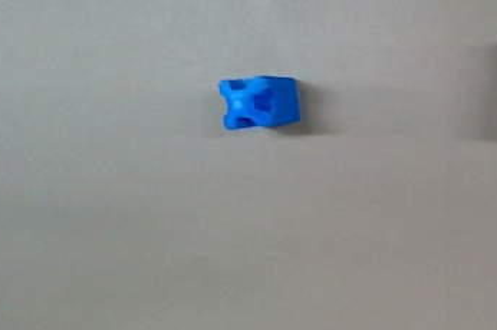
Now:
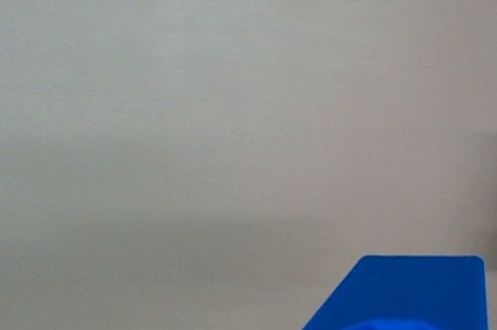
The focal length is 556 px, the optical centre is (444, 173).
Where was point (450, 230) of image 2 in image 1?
[459, 115]
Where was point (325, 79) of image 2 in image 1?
[371, 17]
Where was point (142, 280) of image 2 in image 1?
[252, 163]
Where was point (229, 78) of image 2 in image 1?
[307, 20]
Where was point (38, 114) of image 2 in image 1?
[181, 52]
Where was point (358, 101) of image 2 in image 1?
[393, 30]
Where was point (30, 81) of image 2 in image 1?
[177, 30]
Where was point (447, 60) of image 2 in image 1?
[451, 0]
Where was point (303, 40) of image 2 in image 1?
out of view
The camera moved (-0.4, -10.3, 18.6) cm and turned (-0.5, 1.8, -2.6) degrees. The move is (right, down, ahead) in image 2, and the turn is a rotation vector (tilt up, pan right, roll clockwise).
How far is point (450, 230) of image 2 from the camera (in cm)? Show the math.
Match in image 1: (459, 115)
Lens distortion: small
Without the rotation = (459, 115) rotated by (0.5, -1.8, 2.6) degrees = (444, 110)
Shift in y = 110 - 230 = -120 px
Pixels from centre = 110 - 173 = -63 px
Depth = (focal length × move down - pixels from centre × move ahead) / shift = (556 × (-10.3) - (-63) × 18.6) / (-120) = (-5726.8 - (-1171.8)) / (-120) = -4555 / (-120) = 38.0 cm
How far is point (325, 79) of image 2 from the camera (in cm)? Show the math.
Match in image 1: (371, 17)
Lens distortion: small
Without the rotation = (371, 17) rotated by (0.5, -1.8, 2.6) degrees = (360, 7)
Shift in y = 7 - 79 = -72 px
Pixels from centre = 7 - 173 = -166 px
Depth = (focal length × move down - pixels from centre × move ahead) / shift = (556 × (-10.3) - (-166) × 18.6) / (-72) = (-5726.8 - (-3087.6)) / (-72) = -2639.2 / (-72) = 36.7 cm
